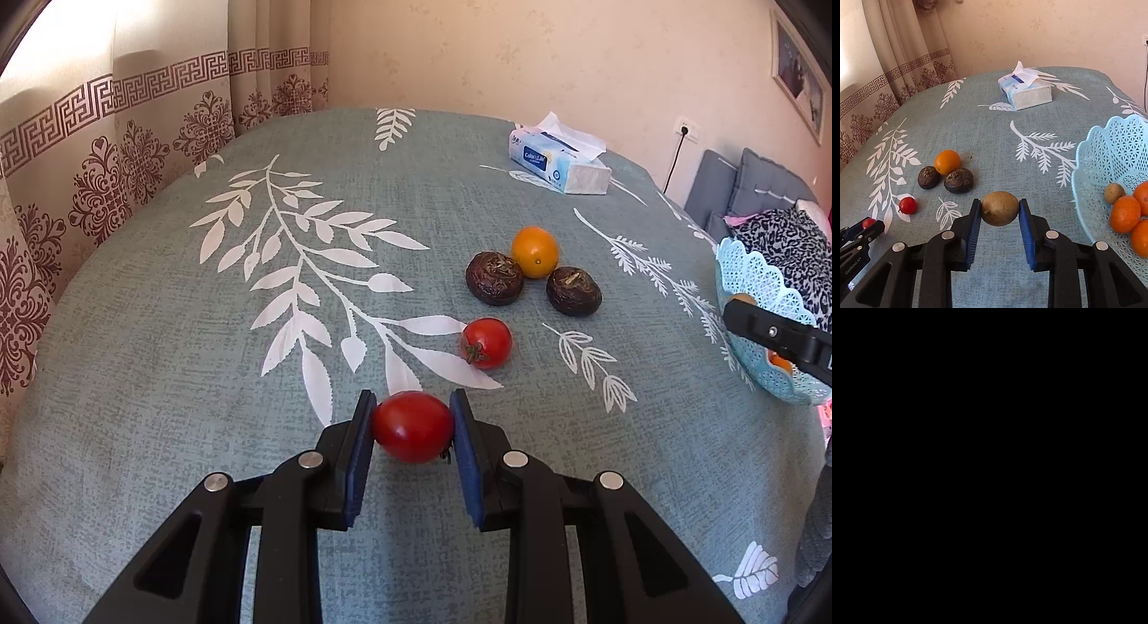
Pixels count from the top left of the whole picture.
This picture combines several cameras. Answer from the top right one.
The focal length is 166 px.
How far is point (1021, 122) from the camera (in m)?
0.31
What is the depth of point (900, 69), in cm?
55.7
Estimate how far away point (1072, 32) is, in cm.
74.0
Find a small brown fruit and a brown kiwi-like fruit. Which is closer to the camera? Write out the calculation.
Small brown fruit: at (1114, 193), depth ≈ 14.6 cm
Brown kiwi-like fruit: at (1000, 208), depth ≈ 10.7 cm
Depths: 10.7 < 14.6
Closer to the camera: brown kiwi-like fruit
